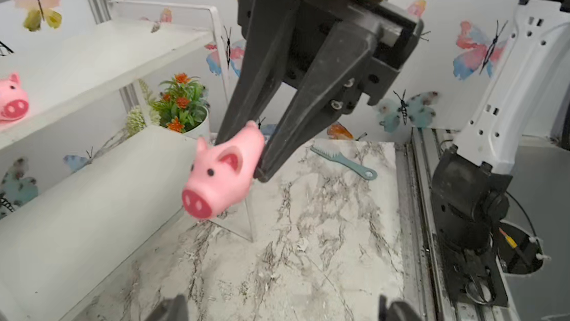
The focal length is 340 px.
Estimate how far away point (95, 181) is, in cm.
47.6
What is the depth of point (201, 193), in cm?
13.3
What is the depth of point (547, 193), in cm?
59.5
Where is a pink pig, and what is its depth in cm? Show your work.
Location: (220, 171)
Edge pixels: (193, 160), (253, 178)
Size in pixels = √((253 − 193)² + (178 − 160)²) = 63 px
Real size ≈ 2.5 cm
Depth = focal length × real size ÷ size in pixels = 340 × 2.5 ÷ 63 = 13.5 cm
